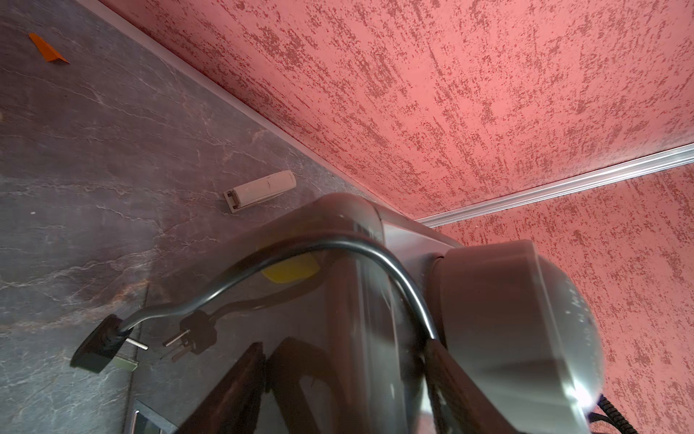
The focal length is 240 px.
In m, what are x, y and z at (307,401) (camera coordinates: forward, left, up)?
(0.077, 0.012, -0.055)

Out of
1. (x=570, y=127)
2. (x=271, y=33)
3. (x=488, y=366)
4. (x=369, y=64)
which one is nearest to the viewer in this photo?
(x=488, y=366)

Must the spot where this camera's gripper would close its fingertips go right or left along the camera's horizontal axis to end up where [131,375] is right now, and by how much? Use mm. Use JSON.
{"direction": "left", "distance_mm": 197}

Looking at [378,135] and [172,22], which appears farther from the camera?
[378,135]

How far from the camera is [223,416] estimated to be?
6.4cm

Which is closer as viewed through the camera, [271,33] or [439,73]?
[271,33]

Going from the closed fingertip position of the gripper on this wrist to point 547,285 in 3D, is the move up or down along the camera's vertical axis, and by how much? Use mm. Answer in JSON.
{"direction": "up", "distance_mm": 27}

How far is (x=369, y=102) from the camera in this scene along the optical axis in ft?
1.409

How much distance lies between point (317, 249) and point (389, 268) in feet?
0.084

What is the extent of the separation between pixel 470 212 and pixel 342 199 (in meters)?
0.887

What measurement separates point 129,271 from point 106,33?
0.251 m

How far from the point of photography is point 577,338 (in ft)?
0.284

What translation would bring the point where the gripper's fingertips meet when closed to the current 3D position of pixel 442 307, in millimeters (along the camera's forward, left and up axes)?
(5, -40, 15)

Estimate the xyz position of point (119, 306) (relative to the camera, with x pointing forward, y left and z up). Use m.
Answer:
(0.229, 0.212, -0.081)

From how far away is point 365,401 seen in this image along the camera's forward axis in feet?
0.226

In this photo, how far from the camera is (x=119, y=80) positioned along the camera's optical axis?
272 millimetres

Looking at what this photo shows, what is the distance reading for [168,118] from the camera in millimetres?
304

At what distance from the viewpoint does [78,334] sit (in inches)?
8.06

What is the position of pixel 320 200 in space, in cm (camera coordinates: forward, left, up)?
(10.1, 1.0, 0.6)

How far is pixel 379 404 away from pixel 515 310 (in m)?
0.057

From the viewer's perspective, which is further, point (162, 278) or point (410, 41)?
point (410, 41)

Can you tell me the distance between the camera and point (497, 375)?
9.0cm

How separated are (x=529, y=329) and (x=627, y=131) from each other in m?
0.720

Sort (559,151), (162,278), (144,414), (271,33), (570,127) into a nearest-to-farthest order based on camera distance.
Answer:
(144,414), (162,278), (271,33), (570,127), (559,151)

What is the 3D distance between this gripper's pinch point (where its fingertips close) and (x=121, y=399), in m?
0.254

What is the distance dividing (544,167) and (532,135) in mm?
187

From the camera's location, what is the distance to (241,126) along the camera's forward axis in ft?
1.277
